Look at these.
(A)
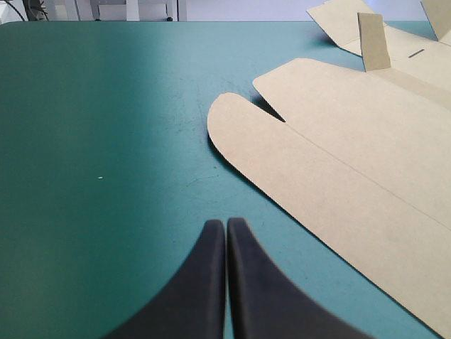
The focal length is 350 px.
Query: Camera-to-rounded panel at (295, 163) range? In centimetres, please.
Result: 40.2 centimeters.
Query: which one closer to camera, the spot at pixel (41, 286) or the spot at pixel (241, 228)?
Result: The spot at pixel (241, 228).
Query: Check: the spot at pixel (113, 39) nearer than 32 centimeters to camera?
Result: No.
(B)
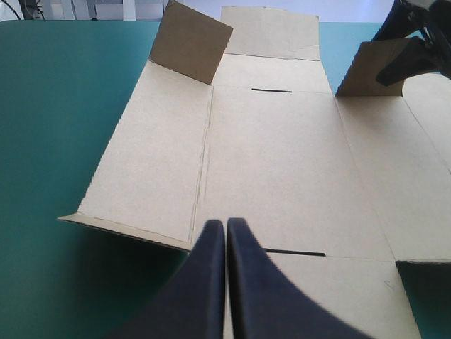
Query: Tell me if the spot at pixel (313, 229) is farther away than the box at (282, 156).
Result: No.
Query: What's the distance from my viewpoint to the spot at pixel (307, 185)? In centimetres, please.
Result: 38.1 centimeters.
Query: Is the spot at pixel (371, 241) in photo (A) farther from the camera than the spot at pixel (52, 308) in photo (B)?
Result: Yes.
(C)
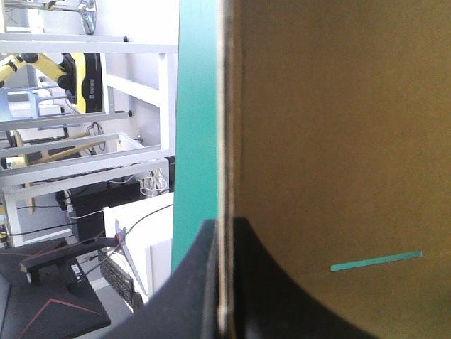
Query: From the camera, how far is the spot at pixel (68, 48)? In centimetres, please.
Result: 144.6 centimeters.
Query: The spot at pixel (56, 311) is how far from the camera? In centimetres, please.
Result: 133.3 centimeters.
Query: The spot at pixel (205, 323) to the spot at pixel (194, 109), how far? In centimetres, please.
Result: 42.2 centimeters.
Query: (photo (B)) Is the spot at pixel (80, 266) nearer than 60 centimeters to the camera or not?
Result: Yes.
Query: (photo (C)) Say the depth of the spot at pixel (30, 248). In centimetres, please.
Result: 165.7 centimeters.
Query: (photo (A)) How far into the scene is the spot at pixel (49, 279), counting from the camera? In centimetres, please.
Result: 28.6 centimeters.
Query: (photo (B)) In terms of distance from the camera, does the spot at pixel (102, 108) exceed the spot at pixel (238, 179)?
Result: Yes.
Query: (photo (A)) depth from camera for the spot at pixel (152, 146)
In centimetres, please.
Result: 40.7 centimeters.
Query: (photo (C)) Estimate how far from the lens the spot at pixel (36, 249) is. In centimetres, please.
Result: 165.8 centimeters.
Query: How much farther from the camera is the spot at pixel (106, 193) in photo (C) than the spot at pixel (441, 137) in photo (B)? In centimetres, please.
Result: 224.9 centimeters.
